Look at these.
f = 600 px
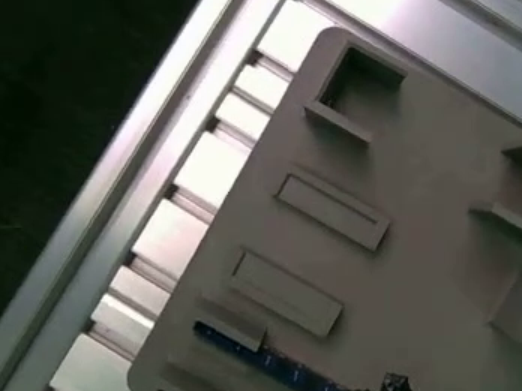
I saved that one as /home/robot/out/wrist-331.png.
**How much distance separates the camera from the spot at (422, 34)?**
Around 289 millimetres.

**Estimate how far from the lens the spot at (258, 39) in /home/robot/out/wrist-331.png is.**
I'd estimate 302 millimetres.

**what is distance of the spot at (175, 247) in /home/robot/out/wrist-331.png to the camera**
About 306 millimetres from the camera.

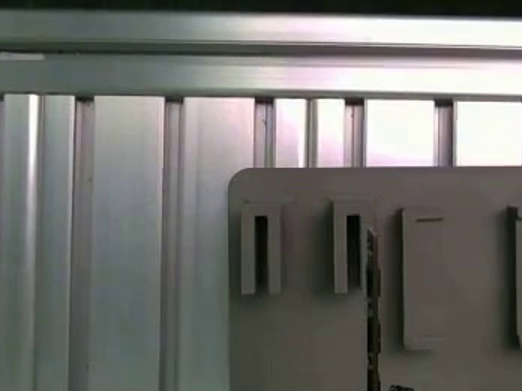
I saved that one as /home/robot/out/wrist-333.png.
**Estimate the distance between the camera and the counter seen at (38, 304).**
Depth: 272 millimetres.

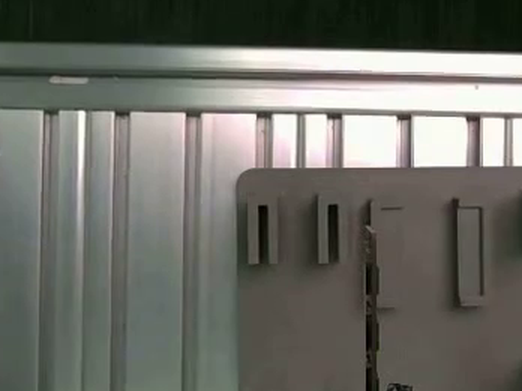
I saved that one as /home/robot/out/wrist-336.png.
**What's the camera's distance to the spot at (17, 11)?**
Around 1183 millimetres.

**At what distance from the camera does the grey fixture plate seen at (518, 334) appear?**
Looks like 319 millimetres.

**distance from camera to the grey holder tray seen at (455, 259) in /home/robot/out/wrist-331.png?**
The grey holder tray seen at (455, 259) in /home/robot/out/wrist-331.png sits about 284 millimetres away.

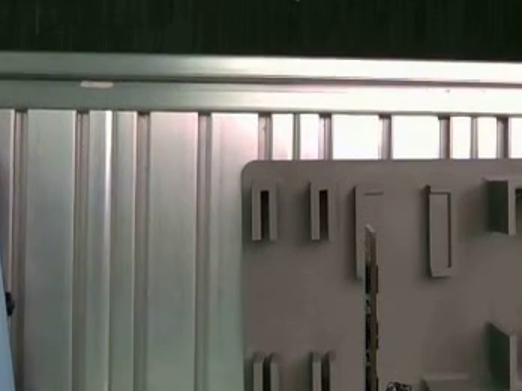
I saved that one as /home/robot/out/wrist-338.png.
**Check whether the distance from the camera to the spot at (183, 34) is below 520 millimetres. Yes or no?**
no

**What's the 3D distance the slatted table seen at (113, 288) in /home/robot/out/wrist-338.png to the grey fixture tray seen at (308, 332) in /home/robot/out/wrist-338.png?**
Straight line: 130 millimetres.

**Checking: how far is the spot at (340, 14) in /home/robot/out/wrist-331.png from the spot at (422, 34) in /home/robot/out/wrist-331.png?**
Best guess: 42 millimetres.

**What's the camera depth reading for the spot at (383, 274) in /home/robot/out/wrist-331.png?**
Approximately 288 millimetres.

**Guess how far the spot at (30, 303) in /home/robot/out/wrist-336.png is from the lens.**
347 millimetres from the camera.

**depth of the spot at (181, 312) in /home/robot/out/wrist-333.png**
Somewhere near 264 millimetres.

